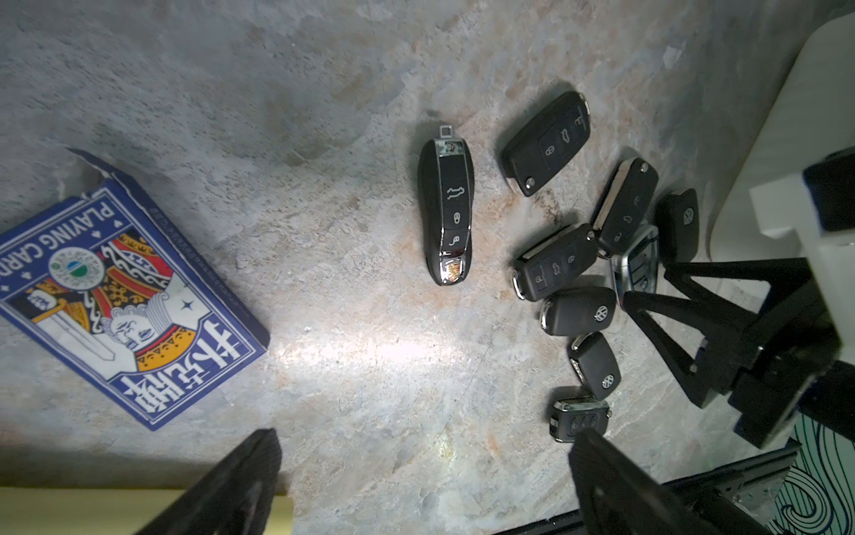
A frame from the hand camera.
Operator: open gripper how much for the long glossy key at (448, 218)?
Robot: roughly 2.8 cm
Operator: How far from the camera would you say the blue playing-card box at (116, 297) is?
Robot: Approximately 11.8 cm.
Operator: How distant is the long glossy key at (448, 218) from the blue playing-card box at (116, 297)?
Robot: About 14.7 cm.
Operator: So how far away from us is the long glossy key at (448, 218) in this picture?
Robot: The long glossy key at (448, 218) sits about 16.2 cm away.
